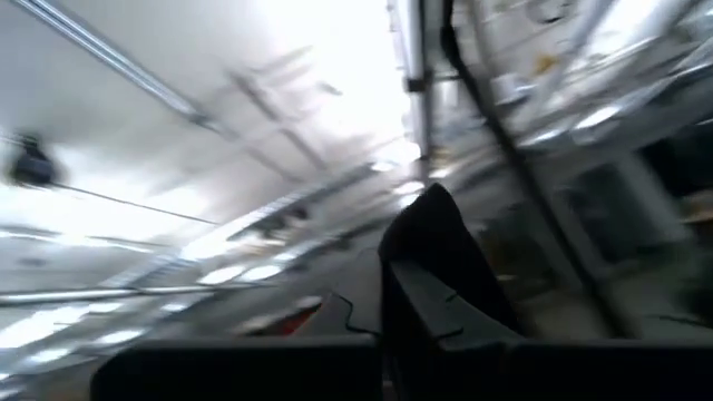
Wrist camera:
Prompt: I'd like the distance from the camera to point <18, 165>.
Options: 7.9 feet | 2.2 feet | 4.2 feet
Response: 7.9 feet

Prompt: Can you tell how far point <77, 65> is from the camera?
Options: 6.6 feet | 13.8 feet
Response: 6.6 feet

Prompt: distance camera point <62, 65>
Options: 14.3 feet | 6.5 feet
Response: 6.5 feet

